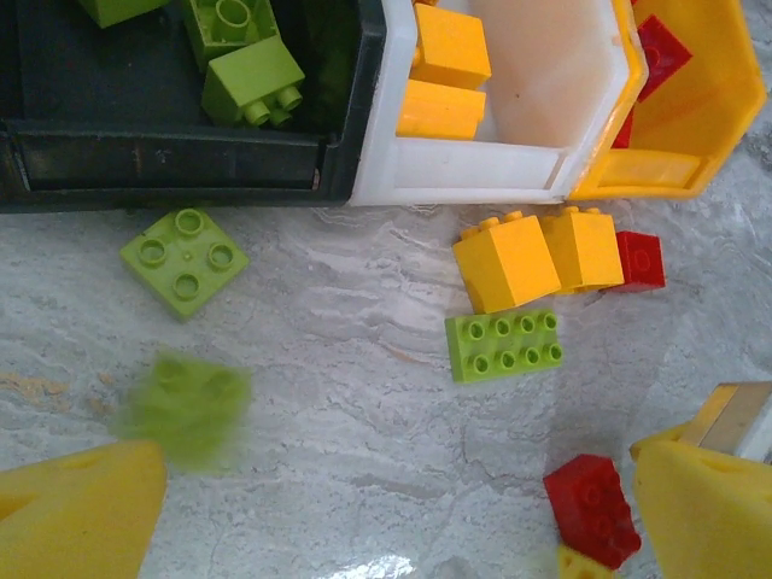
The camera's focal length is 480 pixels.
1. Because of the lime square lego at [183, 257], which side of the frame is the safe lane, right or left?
right
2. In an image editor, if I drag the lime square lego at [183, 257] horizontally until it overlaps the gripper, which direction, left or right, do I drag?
right
